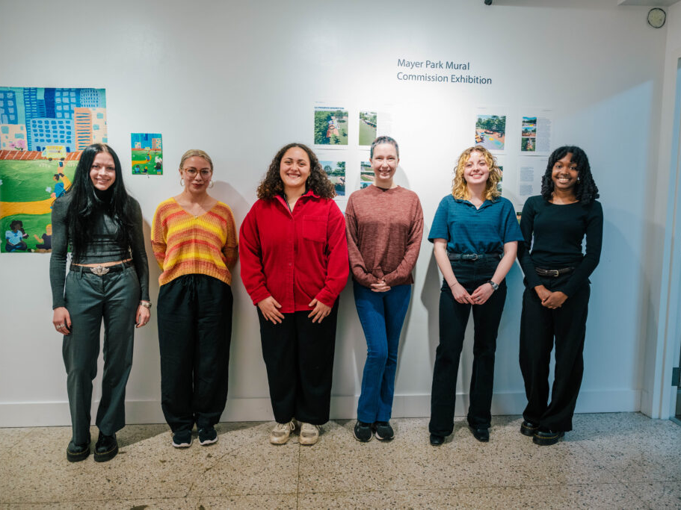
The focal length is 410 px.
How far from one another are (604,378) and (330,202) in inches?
92.6

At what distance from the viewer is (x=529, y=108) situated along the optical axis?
273 centimetres

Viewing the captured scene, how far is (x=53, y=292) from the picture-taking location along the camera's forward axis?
90.1 inches

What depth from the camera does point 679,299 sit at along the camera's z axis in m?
2.79

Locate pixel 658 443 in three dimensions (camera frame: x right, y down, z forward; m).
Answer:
(1.97, 1.17, 2.52)

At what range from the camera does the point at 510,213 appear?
7.97 feet

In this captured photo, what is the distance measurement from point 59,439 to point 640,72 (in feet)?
14.6

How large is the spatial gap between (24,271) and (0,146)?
782 millimetres

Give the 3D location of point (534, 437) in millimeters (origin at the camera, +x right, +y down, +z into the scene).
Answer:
(1206, 1130, 2538)

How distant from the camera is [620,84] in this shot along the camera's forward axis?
2.76m

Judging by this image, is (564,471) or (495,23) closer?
(564,471)

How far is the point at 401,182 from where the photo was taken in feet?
8.91

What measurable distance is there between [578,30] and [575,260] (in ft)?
5.13

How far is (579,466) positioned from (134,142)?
3.26 meters

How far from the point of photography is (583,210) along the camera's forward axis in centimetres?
240

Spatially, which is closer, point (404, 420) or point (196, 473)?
point (196, 473)

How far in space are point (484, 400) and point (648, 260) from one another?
61.8 inches

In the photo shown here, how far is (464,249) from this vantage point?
7.98ft

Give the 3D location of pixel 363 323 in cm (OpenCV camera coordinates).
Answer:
(14, 42, 250)

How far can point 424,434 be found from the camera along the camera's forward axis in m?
2.60

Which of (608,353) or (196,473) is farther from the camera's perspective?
(608,353)
